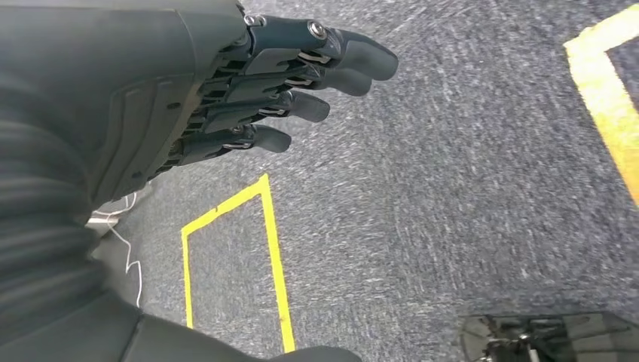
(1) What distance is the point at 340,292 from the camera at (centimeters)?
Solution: 71.6
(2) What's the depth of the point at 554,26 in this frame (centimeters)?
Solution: 49.8
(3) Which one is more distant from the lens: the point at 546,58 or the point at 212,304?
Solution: point at 212,304
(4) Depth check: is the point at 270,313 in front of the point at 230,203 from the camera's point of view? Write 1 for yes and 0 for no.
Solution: 1
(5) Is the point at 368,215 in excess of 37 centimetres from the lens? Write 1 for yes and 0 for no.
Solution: 1
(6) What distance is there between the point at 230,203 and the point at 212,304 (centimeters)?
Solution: 32.9
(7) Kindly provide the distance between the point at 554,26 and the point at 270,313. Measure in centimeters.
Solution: 84.6
